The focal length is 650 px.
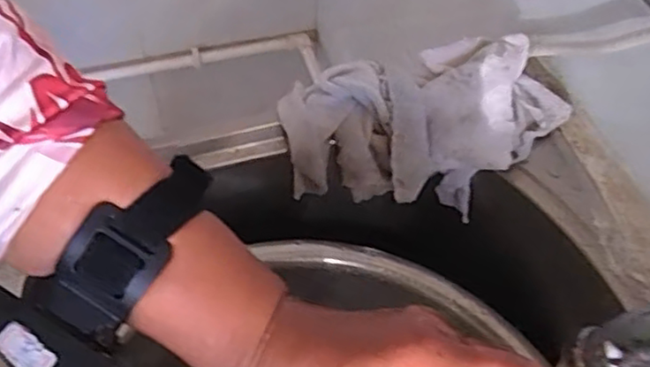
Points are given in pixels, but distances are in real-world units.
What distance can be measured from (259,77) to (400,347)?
106.1 centimetres

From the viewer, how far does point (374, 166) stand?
0.48 meters

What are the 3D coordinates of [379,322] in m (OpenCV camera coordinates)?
(0.023, 0.057, 0.272)

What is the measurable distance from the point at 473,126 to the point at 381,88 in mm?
69

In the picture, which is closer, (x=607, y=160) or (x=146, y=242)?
(x=146, y=242)

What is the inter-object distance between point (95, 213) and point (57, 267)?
28 millimetres

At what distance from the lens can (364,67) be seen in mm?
470

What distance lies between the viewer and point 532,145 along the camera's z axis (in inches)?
18.37

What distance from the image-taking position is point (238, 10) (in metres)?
1.19

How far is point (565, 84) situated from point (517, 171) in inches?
2.95

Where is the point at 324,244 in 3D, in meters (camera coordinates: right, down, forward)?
(0.000, 0.048, 0.511)

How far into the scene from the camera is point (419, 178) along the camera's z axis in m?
0.46

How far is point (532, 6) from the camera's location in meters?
0.49

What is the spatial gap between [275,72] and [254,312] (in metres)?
1.04

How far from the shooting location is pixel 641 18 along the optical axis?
1.233 ft

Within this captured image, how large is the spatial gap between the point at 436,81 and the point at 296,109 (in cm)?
10.3

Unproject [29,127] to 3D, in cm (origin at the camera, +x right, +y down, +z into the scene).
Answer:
(-11.1, -2.1, 24.4)

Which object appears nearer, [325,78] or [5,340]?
[5,340]

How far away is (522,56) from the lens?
0.47 meters

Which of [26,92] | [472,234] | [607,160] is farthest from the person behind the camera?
[472,234]

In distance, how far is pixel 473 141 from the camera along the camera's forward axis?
0.45m

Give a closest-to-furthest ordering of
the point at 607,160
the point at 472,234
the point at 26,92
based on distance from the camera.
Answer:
the point at 26,92 < the point at 607,160 < the point at 472,234

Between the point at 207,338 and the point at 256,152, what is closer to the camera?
the point at 207,338
